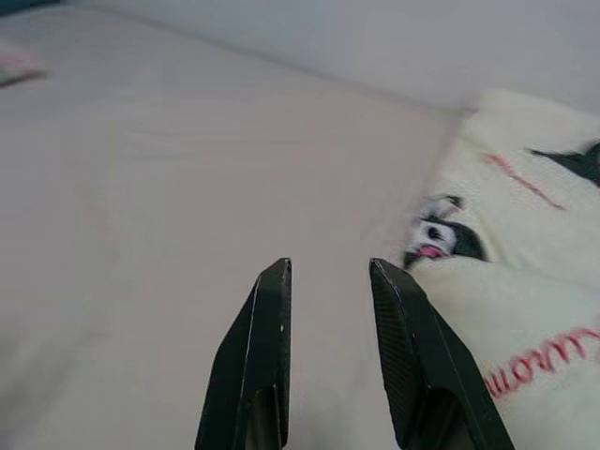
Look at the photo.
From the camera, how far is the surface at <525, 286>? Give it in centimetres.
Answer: 41.2 cm
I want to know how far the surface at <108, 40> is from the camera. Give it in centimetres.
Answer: 99.7 cm
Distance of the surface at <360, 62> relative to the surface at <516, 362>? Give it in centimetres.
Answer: 74.1 cm
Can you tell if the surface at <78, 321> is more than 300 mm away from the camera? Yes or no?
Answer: Yes
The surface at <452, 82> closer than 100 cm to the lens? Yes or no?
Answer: Yes
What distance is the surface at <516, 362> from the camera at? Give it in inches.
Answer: 14.6 in
